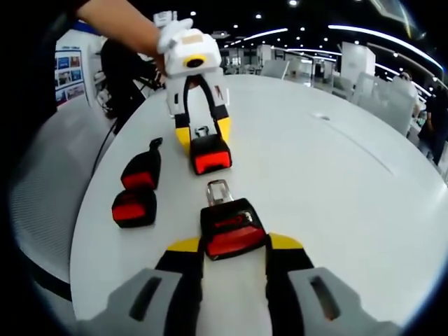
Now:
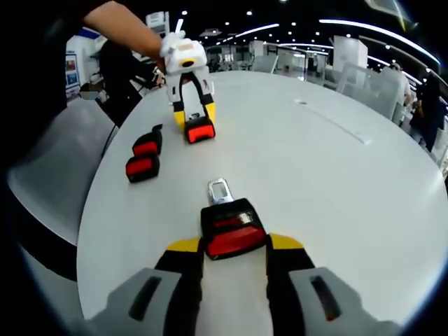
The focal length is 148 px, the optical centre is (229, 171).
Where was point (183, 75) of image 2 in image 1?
[188, 78]
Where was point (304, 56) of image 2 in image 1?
[312, 62]
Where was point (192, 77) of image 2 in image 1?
[200, 81]
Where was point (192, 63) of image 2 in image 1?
[201, 62]
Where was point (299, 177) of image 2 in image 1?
[336, 232]
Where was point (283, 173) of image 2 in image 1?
[320, 228]
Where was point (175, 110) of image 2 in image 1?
[177, 125]
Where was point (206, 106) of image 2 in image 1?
[219, 121]
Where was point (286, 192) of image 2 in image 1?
[323, 256]
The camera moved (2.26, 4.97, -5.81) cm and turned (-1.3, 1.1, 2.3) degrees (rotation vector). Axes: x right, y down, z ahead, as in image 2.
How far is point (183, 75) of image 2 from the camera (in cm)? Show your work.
Match in image 1: (188, 78)
Lens distortion: too large to triangulate
Depth ≈ 23.8 cm
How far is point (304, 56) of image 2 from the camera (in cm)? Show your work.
Match in image 1: (312, 62)
Lens distortion: too large to triangulate
Depth ≈ 388.7 cm
